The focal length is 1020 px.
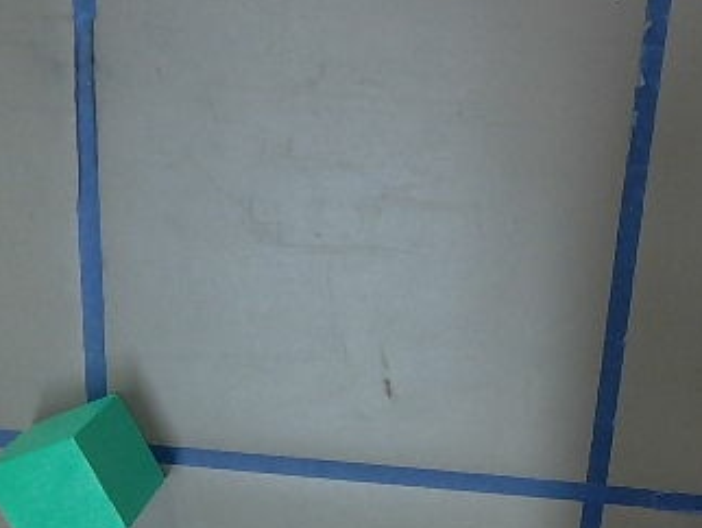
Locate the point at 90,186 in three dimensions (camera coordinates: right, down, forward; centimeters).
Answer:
(-11.3, -3.3, 47.5)

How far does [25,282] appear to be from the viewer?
0.492m

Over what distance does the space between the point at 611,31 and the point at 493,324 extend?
137 millimetres

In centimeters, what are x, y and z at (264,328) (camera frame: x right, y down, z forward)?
(-3.9, 3.0, 47.8)

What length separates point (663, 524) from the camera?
0.469m

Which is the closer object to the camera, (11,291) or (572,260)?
(572,260)

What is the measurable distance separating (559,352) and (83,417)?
0.216 m

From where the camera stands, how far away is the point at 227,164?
461mm

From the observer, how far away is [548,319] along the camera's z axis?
45.3cm

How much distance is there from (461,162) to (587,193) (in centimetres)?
5.6

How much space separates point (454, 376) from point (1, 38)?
243mm

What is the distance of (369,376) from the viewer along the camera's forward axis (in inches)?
18.71

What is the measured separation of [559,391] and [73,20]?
0.867 feet

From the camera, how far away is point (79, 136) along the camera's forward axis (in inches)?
18.48

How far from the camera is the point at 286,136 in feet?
1.486

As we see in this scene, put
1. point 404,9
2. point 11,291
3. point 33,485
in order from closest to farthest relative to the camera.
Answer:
point 404,9, point 33,485, point 11,291

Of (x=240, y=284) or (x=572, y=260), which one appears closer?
(x=572, y=260)

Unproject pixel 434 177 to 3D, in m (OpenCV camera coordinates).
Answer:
(0.037, -0.037, 0.446)

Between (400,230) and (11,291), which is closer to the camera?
(400,230)

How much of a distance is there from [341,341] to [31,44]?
182 millimetres

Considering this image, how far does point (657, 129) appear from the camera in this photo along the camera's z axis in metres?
0.424

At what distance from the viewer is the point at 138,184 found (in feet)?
1.544

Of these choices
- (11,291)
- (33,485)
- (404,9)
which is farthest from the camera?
(11,291)
